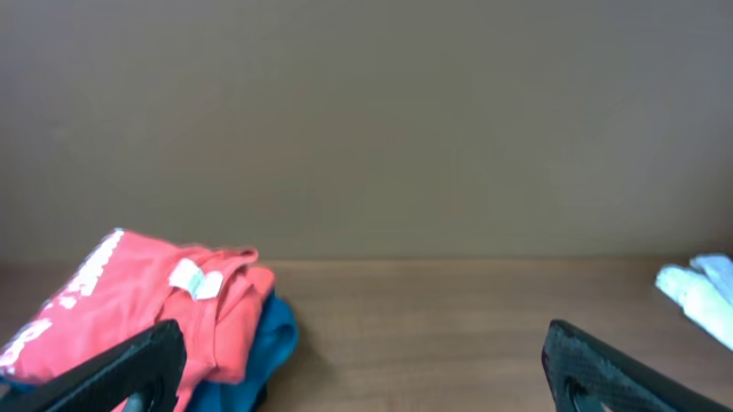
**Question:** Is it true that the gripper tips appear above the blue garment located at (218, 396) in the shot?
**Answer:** Yes.

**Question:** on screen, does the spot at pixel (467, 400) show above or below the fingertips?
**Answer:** Below.

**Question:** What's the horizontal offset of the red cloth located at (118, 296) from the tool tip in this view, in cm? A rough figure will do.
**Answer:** 26 centimeters left.

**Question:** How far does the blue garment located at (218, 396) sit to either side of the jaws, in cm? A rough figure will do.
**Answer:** 14 centimeters left.

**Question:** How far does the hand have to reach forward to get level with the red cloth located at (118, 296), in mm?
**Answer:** 235 millimeters.

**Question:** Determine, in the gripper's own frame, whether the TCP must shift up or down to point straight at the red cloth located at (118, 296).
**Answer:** Down.

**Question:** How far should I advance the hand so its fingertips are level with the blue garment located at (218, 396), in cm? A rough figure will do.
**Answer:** 16 centimeters.

